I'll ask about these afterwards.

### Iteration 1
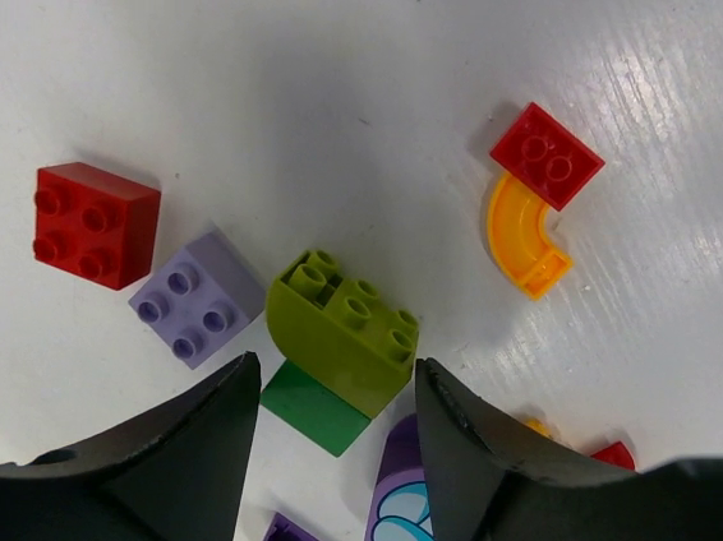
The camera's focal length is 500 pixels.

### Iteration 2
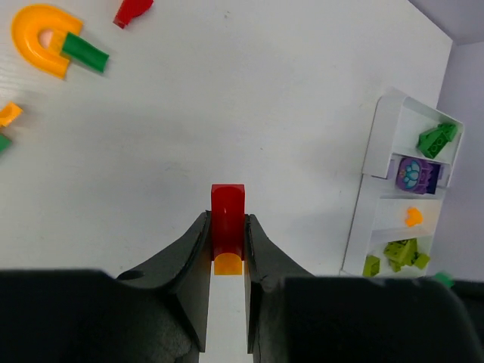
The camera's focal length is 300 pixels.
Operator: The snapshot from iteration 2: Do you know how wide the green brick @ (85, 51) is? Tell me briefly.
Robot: 1.6 cm
